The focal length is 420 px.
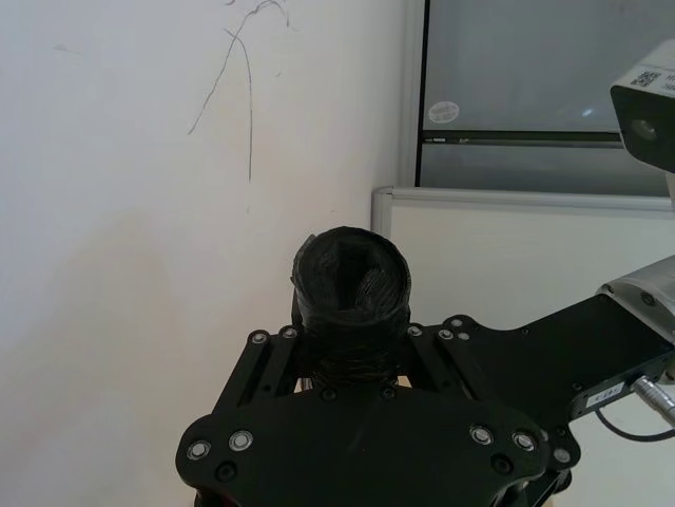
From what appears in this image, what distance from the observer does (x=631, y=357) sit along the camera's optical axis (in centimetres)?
17.9

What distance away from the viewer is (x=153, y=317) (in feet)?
0.865

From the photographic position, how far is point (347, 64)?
1.854ft

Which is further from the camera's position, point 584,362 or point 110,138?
point 110,138

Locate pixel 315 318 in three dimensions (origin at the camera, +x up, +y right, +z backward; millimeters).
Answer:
(-22, -7, -144)

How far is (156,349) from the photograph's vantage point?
268 mm

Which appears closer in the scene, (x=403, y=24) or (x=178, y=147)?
(x=178, y=147)

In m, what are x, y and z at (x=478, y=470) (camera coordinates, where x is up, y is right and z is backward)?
(-0.054, 0.036, -0.104)

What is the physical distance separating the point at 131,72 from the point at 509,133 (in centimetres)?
97.2

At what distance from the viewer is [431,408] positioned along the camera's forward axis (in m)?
0.123

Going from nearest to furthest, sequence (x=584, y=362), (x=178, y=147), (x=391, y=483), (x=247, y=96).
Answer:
(x=391, y=483), (x=584, y=362), (x=178, y=147), (x=247, y=96)

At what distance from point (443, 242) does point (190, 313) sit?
602mm

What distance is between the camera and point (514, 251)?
0.777 m

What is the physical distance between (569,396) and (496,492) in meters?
0.088

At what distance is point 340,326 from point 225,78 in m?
0.241

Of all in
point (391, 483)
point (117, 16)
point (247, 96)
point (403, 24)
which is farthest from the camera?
point (403, 24)

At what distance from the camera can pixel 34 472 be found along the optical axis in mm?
193

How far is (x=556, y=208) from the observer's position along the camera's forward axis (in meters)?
0.736

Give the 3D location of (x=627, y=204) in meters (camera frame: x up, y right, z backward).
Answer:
(0.086, 0.495, -0.701)

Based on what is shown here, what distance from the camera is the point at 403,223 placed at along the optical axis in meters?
0.824

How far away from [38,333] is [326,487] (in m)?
0.164

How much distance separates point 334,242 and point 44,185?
0.451 ft
